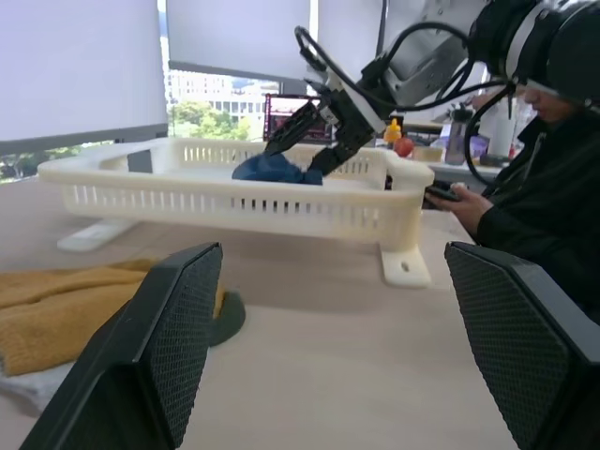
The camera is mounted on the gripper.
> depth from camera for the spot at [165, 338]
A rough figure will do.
6cm
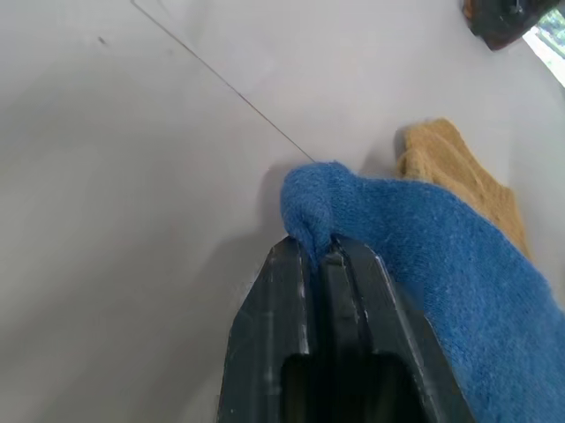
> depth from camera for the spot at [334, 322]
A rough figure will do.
6cm
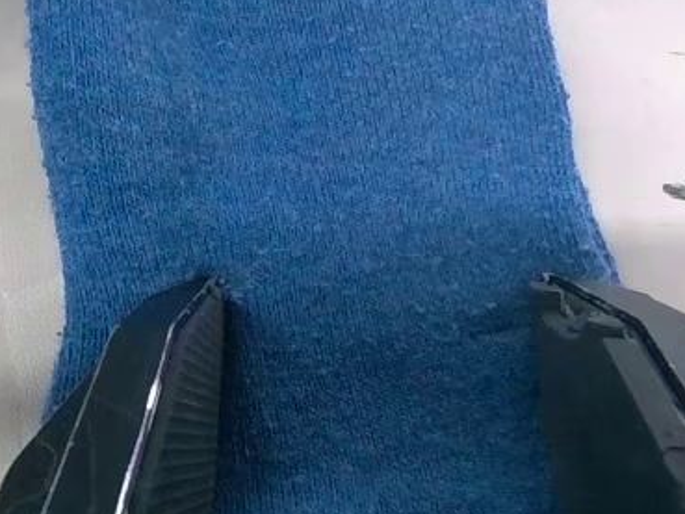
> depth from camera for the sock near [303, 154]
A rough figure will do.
10cm
